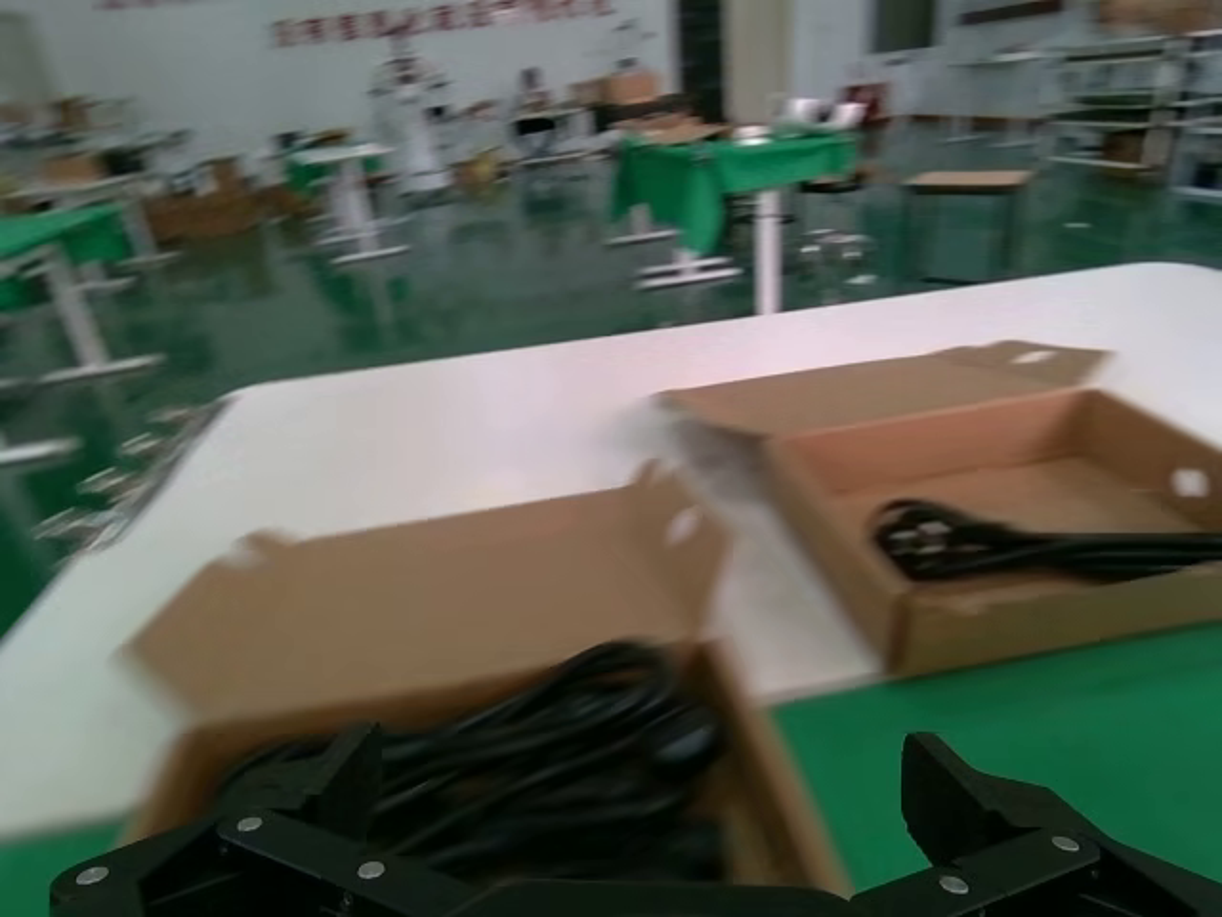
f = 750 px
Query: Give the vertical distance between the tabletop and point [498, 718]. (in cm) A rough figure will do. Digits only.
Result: 4
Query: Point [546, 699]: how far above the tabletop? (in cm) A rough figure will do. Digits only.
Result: 4
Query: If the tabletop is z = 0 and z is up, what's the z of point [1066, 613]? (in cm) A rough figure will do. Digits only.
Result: 3
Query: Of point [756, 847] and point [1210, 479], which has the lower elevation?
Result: point [756, 847]
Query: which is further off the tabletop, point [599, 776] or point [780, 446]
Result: point [780, 446]
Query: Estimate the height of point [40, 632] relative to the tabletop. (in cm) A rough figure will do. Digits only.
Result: 0
